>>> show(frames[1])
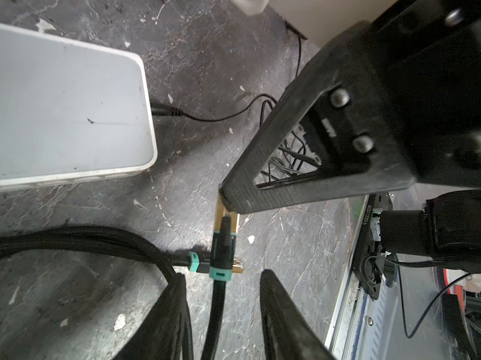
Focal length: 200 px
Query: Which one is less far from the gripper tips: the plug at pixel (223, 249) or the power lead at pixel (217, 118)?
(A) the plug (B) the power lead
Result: (A) the plug
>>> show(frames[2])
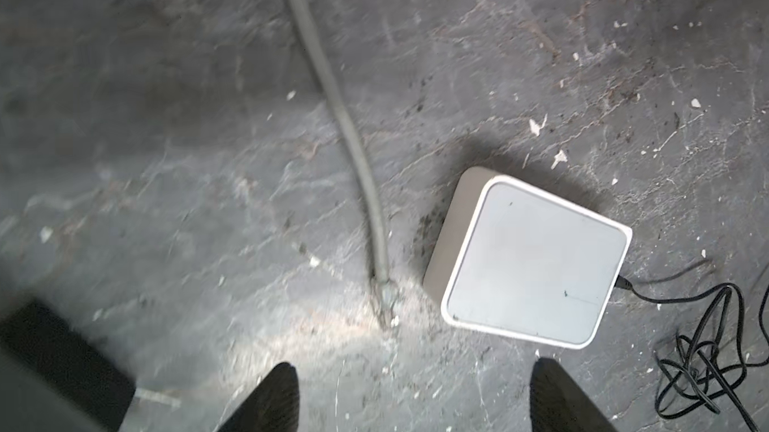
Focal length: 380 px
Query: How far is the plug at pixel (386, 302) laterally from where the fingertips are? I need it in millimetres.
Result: left by 12 millimetres
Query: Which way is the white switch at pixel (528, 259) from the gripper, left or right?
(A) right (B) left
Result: (A) right
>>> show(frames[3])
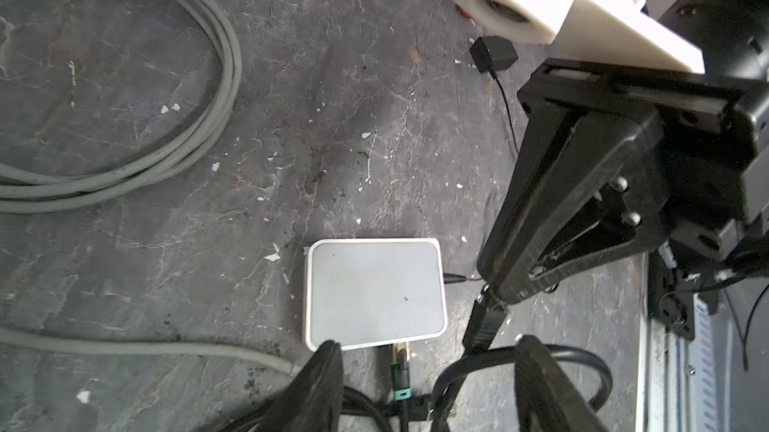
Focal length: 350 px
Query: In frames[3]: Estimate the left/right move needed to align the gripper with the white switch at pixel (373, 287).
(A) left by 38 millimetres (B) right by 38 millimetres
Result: (A) left by 38 millimetres
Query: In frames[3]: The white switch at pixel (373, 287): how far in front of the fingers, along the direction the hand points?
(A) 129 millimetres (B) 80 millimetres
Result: (A) 129 millimetres
